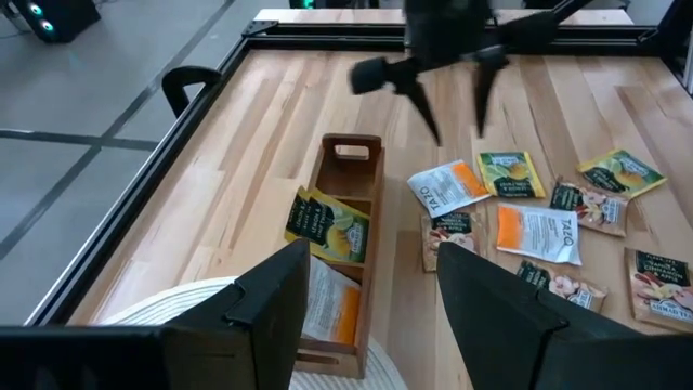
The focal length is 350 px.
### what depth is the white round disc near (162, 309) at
0.348 metres.

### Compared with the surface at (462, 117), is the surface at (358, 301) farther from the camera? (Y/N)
N.

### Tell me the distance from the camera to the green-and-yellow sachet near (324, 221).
0.340 metres.

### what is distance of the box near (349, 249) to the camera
0.338 metres.

